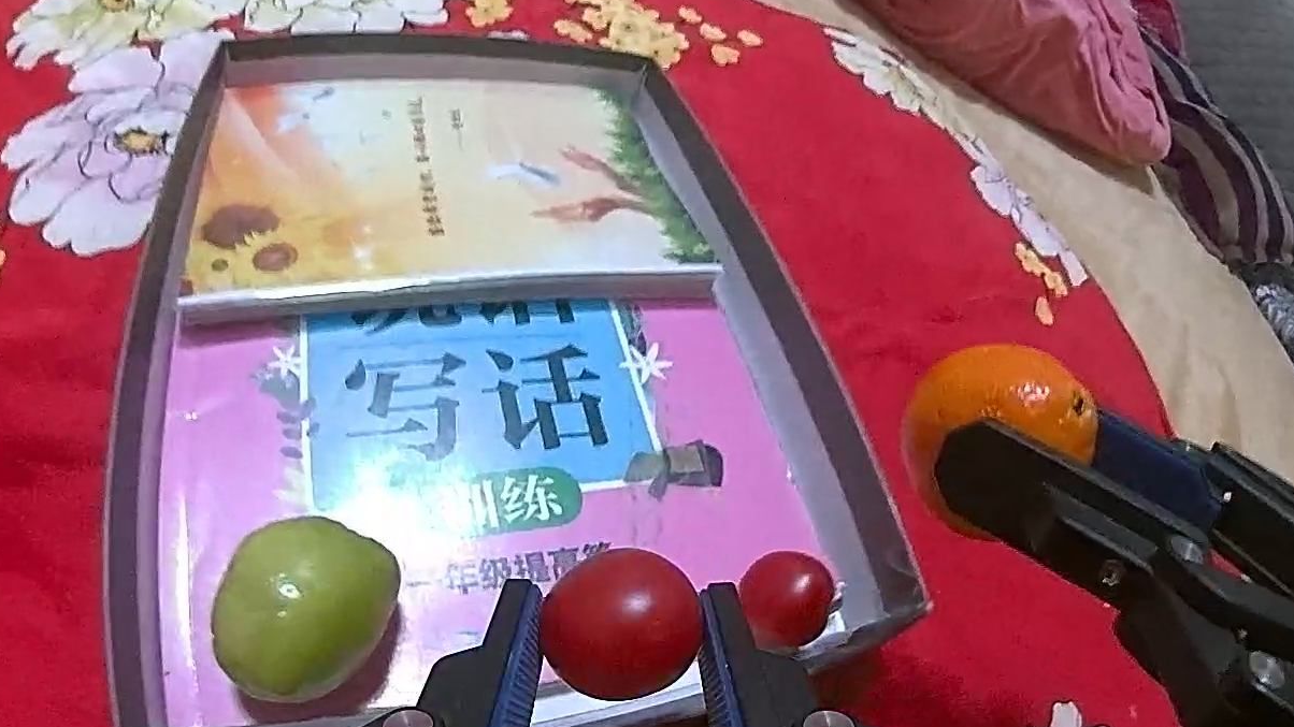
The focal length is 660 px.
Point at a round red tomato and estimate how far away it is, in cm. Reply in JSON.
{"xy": [618, 623], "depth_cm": 10.4}
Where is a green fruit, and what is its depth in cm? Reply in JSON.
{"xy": [307, 594], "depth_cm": 13.2}
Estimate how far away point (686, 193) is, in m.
0.287
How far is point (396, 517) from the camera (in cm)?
18.4
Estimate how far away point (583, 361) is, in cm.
23.3
